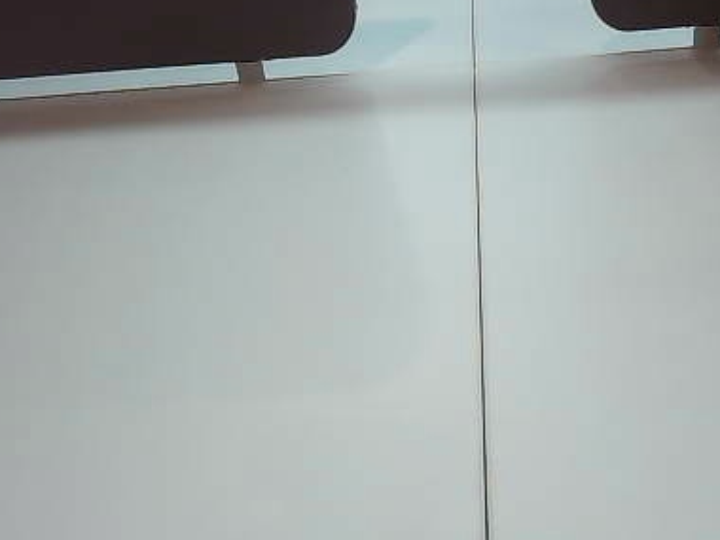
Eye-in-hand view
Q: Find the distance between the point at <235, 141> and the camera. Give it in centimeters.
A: It's 67.1 cm away.
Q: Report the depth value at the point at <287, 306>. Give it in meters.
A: Its depth is about 0.441 m.
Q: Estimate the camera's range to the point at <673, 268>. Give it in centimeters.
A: It's 42.5 cm away.
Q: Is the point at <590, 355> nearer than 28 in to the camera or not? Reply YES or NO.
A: YES.
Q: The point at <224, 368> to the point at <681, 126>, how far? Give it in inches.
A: About 14.8 in apart.
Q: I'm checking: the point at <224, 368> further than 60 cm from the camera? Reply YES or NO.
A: NO.
